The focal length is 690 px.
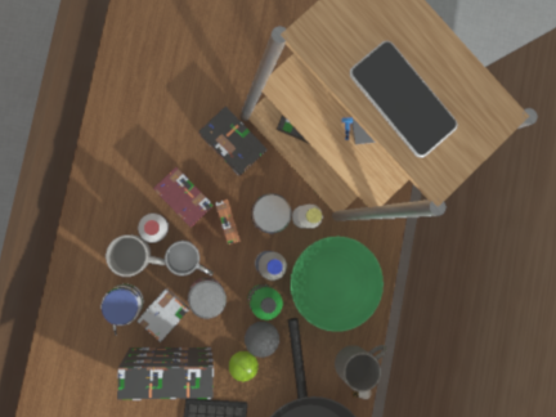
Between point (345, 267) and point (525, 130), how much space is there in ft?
1.718

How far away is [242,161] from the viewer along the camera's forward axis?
1.438 metres

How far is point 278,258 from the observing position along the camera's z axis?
1392mm

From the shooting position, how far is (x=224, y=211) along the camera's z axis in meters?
1.427

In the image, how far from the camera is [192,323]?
148.1 centimetres

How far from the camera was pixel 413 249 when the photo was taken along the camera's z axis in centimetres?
221.9

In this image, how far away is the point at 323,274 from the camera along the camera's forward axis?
4.962 ft

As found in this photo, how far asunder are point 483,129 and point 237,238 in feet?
2.163

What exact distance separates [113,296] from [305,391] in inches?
17.38

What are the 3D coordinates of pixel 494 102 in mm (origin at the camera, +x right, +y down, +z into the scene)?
(285, -139, 898)

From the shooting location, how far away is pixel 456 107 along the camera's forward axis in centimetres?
89.2

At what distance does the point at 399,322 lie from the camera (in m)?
2.220

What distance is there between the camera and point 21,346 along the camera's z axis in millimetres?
1597

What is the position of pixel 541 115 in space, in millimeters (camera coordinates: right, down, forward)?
(582, -206, 1511)

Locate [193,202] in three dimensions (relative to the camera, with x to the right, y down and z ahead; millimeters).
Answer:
(-172, -12, 1421)
